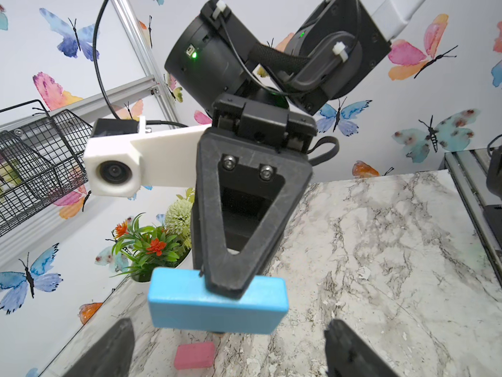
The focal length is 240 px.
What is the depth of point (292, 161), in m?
0.129
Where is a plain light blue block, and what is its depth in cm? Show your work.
Position in the image: (184, 307)
Endpoints: (148, 296), (288, 306)
Apparent span = √((288 − 148)² + (306 − 296)²) = 140 px
True span ≈ 5.5 cm
Depth = focal length × true span / apparent span = 240 × 5.5 / 140 = 9.4 cm
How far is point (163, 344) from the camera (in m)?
0.424
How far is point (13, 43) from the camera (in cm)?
48.4
